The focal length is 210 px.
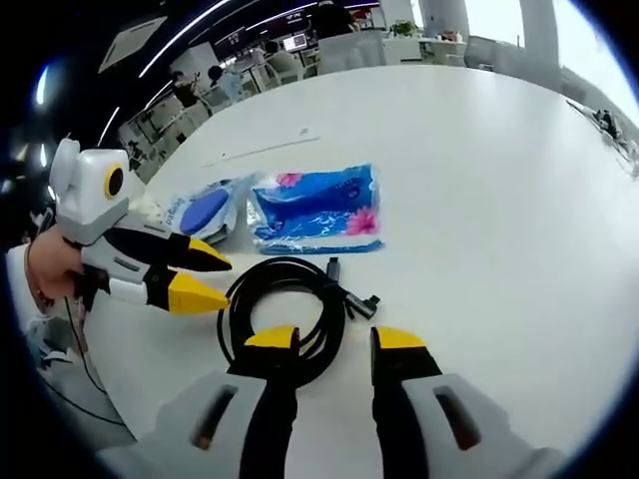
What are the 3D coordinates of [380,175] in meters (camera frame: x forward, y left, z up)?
(0.234, -0.059, 0.067)

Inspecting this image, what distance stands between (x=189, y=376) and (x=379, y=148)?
362 mm

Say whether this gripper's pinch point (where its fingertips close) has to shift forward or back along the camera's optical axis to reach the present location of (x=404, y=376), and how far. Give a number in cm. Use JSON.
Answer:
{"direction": "back", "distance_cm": 6.3}

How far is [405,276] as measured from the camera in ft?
0.52

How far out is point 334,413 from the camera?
10.8 cm

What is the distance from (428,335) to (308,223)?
0.15 m

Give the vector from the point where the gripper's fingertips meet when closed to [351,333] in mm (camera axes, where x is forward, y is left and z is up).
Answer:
(15, -5, -19)

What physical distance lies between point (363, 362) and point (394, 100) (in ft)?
1.48

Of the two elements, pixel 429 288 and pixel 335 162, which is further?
pixel 335 162

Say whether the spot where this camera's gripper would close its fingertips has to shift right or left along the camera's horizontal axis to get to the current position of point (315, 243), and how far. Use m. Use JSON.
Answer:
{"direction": "left", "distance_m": 0.025}

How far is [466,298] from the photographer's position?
0.432ft

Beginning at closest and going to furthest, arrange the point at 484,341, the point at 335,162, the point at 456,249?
1. the point at 484,341
2. the point at 456,249
3. the point at 335,162

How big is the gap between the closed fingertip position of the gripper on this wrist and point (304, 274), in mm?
57

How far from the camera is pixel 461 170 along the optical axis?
207 mm

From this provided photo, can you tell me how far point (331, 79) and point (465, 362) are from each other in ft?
2.68

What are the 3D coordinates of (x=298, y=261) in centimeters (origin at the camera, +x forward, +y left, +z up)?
(17.4, 2.7, -2.4)

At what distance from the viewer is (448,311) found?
13.1cm

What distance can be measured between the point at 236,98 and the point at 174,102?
9.148 feet

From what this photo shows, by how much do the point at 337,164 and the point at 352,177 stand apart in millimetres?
92

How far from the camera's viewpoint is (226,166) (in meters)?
0.37

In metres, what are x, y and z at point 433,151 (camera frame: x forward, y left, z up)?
(0.237, -0.135, 0.107)

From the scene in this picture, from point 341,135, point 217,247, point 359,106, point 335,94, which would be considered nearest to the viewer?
point 217,247

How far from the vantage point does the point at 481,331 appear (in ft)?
0.37

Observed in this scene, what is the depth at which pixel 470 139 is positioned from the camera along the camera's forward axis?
237 millimetres

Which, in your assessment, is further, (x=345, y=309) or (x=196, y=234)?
(x=196, y=234)

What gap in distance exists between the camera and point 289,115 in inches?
17.43
